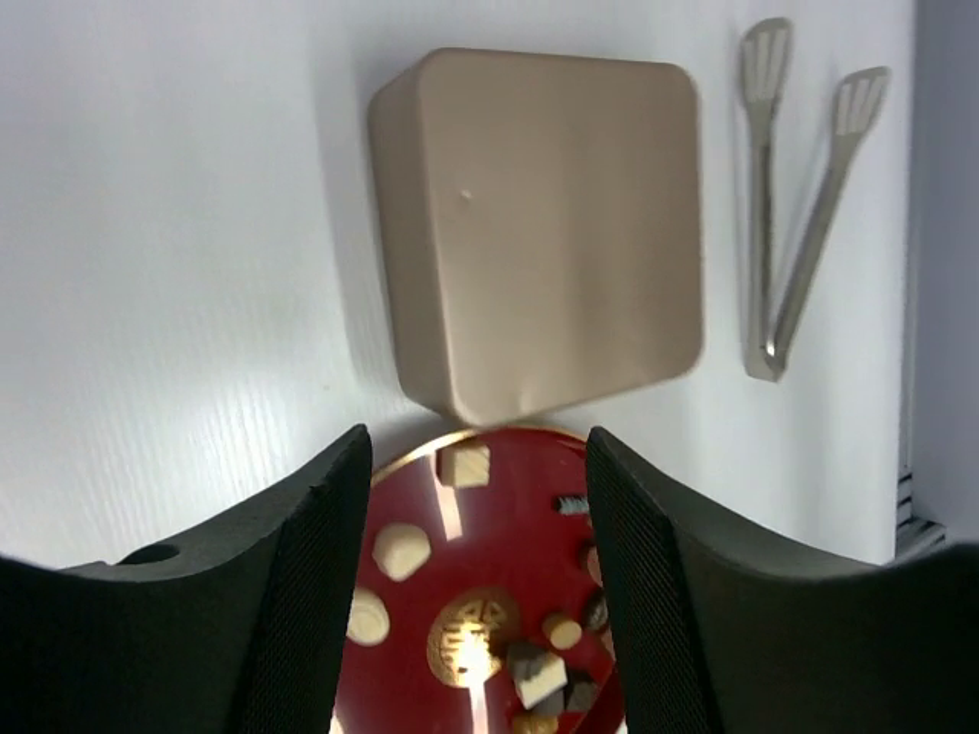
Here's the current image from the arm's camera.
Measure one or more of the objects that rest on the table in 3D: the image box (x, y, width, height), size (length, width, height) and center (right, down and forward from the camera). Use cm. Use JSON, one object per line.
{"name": "beige rectangular block", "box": [369, 49, 333, 378], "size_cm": [18.1, 17.9, 6.7], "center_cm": [3.1, -7.4, 35.0]}

